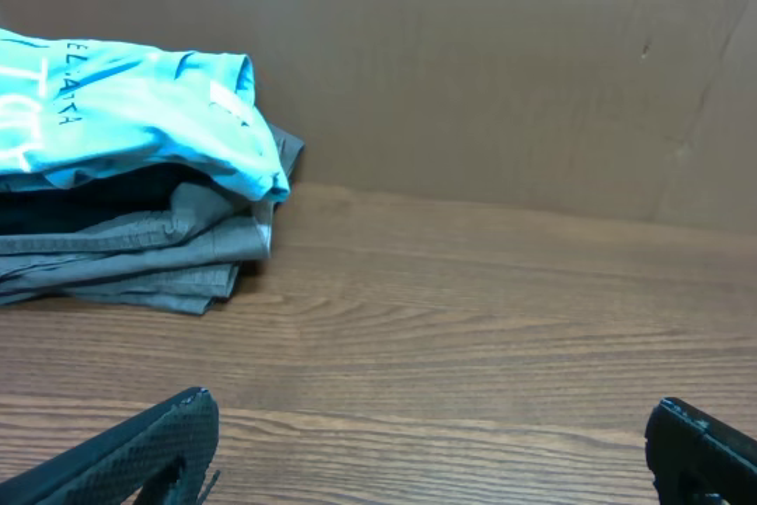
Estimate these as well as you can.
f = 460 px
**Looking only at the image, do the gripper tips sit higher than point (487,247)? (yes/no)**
No.

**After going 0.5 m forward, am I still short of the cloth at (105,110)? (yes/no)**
no

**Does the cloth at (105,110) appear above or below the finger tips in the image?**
The cloth at (105,110) appears above the finger tips in the image.

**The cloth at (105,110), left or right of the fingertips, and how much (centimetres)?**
Roughly 24.3 cm to the left.

